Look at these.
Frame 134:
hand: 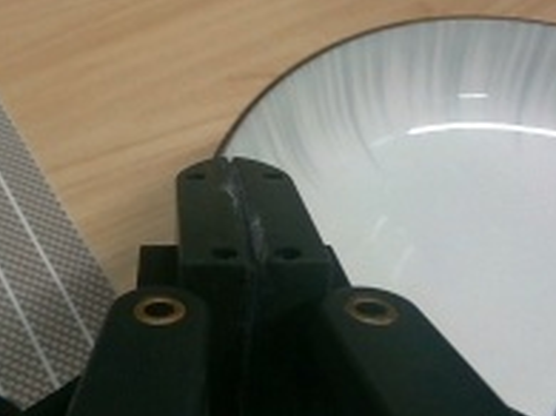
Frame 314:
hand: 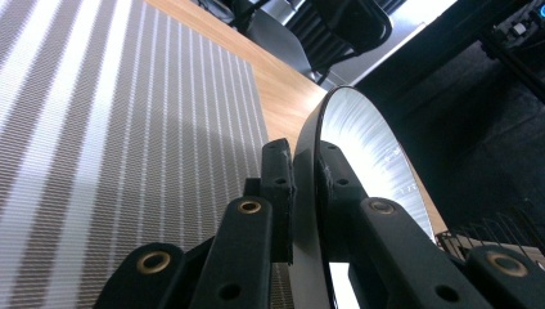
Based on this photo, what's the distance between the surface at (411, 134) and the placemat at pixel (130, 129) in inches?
61.8 inches
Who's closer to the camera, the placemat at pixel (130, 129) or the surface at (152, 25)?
the placemat at pixel (130, 129)
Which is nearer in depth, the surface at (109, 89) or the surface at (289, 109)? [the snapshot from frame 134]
the surface at (289, 109)
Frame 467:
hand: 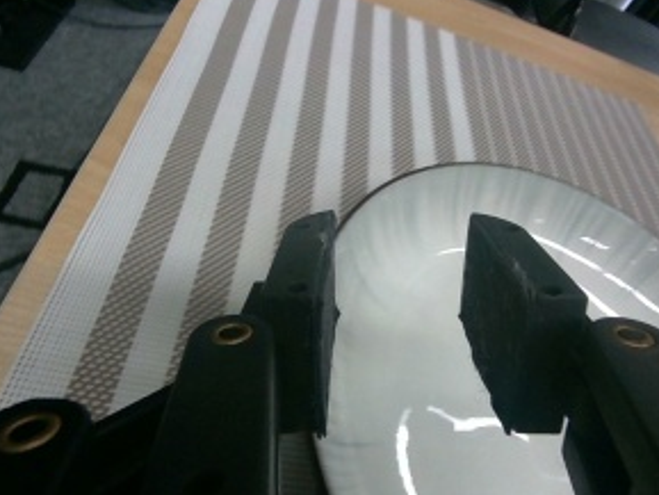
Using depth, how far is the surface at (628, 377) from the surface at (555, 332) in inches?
0.6 inches
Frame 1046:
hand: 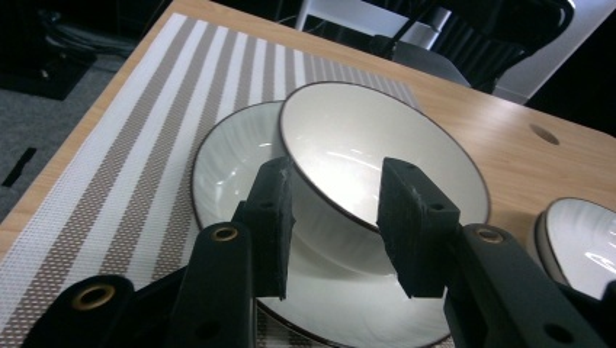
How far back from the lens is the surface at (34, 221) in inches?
5.9 inches
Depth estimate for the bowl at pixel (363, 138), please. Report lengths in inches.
8.1 inches
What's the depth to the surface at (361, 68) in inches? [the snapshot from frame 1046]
16.3 inches
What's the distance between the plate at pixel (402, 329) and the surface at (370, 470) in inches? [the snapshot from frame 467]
2.0 inches
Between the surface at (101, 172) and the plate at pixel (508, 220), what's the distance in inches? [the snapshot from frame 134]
4.9 inches
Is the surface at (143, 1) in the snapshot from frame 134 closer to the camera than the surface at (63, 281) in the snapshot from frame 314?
no
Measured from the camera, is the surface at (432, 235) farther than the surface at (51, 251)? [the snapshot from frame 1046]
no
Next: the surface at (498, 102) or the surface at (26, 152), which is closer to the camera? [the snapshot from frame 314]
the surface at (26, 152)
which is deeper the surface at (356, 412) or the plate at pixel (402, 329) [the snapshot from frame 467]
the plate at pixel (402, 329)
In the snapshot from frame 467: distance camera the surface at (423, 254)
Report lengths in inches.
7.2 inches
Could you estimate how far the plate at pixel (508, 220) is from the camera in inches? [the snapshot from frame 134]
7.9 inches
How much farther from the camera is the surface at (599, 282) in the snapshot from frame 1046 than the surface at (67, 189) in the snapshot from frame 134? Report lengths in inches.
2.6 inches
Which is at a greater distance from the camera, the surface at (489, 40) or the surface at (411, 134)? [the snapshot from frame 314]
the surface at (411, 134)
